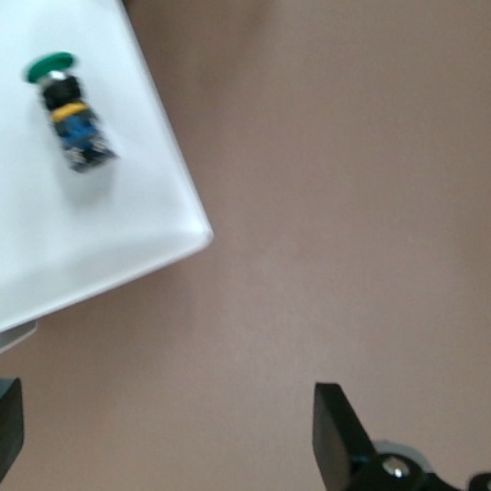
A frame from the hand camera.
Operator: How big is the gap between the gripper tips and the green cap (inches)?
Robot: 10
